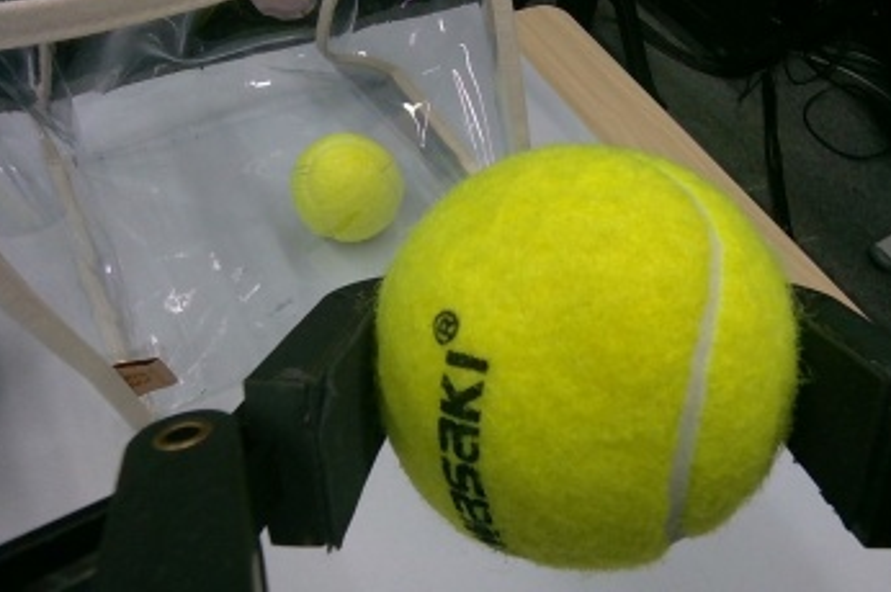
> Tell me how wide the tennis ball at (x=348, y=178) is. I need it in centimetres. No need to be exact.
about 6 centimetres
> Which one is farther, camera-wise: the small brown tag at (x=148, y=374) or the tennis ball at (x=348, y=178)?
the tennis ball
